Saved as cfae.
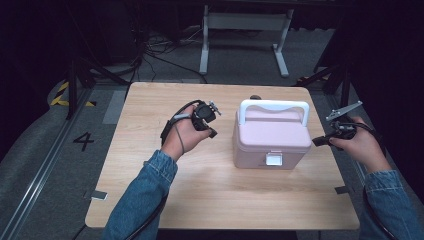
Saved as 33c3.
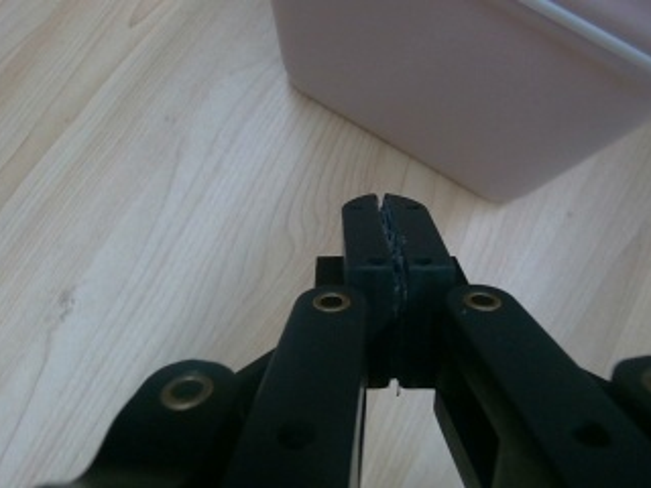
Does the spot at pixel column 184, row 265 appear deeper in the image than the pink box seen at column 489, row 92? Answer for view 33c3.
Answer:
Yes
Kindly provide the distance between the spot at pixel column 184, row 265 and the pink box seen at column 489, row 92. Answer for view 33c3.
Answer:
15.7 centimetres
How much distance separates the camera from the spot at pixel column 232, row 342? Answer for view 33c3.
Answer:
21.2 centimetres
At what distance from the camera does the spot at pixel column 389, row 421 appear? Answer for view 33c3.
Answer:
20.6 centimetres
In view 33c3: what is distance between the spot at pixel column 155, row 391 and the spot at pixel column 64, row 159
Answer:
20.8 centimetres
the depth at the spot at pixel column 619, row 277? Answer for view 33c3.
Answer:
21.9 centimetres
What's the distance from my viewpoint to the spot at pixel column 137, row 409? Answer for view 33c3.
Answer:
5.9 centimetres
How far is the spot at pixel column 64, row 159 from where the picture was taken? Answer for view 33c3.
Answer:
22.9 centimetres
